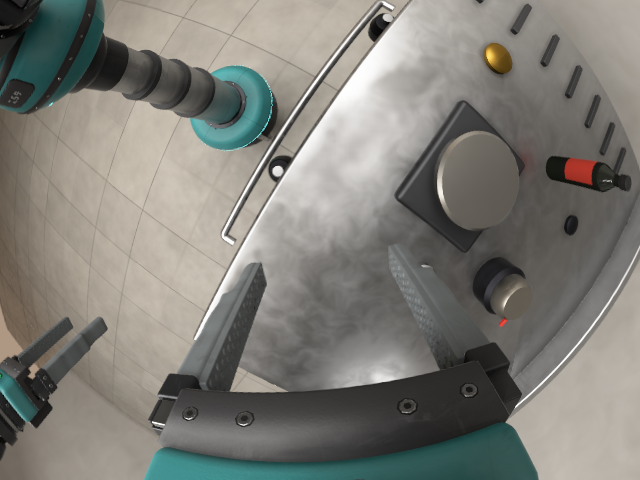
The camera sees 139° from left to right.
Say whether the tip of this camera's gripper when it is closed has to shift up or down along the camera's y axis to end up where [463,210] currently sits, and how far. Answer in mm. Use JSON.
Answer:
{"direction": "up", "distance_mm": 66}

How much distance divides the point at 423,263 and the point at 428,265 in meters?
0.01

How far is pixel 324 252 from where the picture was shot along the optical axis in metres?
0.51

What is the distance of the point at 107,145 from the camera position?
130.5 centimetres

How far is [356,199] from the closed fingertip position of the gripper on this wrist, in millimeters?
324

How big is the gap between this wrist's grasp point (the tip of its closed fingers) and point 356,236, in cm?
33.4

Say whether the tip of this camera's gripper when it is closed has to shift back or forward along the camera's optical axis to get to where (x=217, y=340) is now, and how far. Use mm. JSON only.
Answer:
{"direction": "back", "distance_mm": 73}

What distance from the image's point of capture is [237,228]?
145.1 cm

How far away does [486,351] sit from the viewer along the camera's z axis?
0.07m

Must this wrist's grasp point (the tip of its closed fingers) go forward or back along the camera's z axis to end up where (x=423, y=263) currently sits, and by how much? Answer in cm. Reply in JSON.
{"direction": "forward", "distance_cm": 32.7}

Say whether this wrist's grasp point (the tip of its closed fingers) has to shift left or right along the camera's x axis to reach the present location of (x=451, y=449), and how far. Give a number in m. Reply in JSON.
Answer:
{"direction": "right", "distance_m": 0.021}

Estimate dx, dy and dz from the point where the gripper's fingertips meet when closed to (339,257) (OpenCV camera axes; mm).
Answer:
(34, 18, 342)

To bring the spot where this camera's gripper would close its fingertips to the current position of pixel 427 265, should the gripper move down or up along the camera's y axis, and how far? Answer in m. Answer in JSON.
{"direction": "down", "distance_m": 0.034}

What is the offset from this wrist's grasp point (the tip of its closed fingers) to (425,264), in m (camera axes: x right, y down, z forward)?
(0.204, 0.032, 0.323)

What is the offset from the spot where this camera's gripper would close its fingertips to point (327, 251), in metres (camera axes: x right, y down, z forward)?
(0.011, 0.006, 0.339)

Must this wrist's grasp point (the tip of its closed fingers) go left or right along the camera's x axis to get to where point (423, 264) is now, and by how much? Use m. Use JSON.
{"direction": "right", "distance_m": 0.200}

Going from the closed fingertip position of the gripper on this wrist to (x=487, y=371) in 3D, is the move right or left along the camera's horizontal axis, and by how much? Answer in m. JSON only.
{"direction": "right", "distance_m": 0.045}

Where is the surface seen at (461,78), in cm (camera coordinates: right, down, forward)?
(26.9, -30.7, 38.4)
